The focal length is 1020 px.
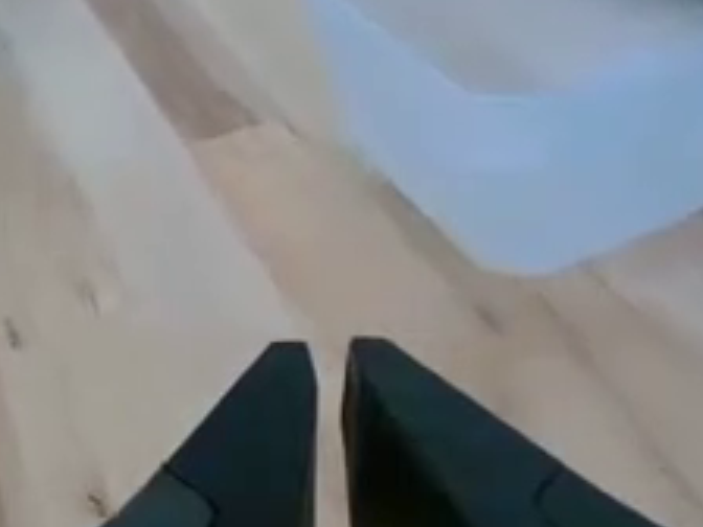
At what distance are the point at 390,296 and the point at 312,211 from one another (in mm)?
51

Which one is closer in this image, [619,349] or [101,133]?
[619,349]

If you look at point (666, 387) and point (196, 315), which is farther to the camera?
point (196, 315)

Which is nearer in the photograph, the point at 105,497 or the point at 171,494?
the point at 171,494

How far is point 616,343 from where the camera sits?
0.938 ft

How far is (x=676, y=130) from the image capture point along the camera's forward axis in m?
0.294

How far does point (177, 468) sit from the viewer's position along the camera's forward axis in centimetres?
7.5

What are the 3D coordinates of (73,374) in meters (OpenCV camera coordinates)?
(-0.082, 0.032, 0.292)

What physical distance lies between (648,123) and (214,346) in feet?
0.445

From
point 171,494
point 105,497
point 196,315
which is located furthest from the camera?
point 196,315

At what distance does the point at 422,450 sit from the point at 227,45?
1.274ft

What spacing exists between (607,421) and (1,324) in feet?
0.592

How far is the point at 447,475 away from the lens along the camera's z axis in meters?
0.075

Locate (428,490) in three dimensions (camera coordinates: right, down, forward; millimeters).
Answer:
(5, 16, 73)

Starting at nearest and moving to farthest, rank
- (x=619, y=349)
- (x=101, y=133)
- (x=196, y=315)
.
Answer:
(x=619, y=349) < (x=196, y=315) < (x=101, y=133)

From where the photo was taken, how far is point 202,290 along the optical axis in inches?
12.52

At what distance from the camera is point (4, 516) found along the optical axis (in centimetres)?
25.5

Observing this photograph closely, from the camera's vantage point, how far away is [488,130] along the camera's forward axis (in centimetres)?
27.2

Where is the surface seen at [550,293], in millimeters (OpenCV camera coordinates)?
(56, 8, 304)

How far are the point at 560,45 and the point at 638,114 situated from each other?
0.135 m

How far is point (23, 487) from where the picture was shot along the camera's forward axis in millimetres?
261

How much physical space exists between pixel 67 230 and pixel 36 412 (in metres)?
0.086

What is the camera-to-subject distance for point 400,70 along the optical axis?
29.8 cm
